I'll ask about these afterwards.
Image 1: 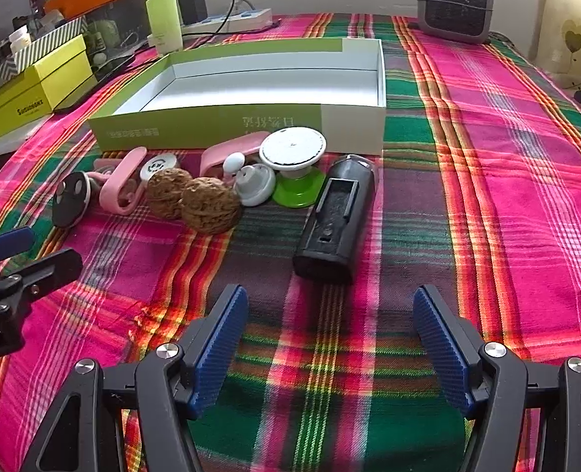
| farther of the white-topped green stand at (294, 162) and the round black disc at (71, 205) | The round black disc |
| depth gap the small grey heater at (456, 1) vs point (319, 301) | 6.5 in |
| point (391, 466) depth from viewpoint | 3.2 in |
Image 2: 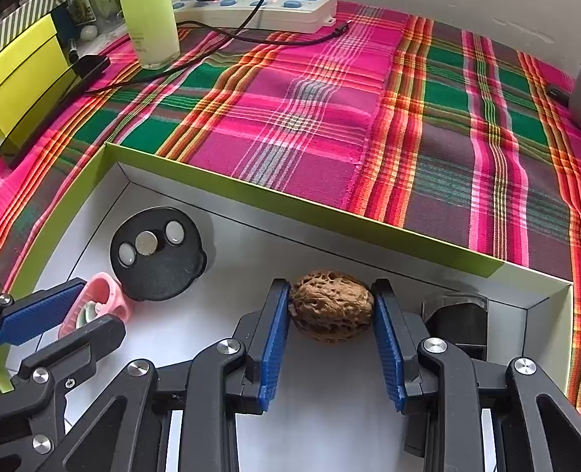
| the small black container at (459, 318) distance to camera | 3.8 in |
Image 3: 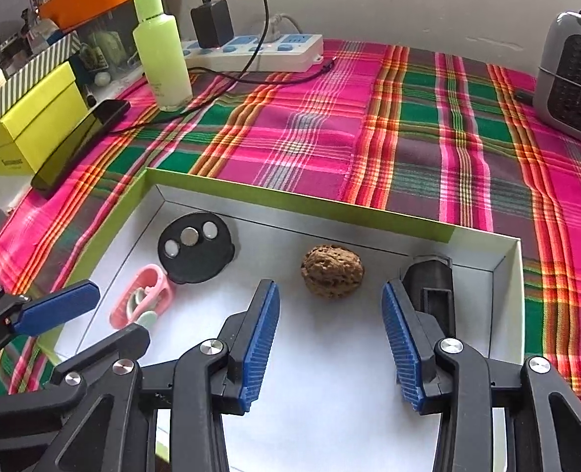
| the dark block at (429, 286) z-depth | 5.2 in |
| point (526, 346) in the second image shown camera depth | 4.0 in |
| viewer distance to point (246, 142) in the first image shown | 6.6 in |
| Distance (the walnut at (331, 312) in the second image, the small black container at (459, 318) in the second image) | 1.9 in |
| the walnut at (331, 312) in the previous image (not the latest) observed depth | 4.0 in |
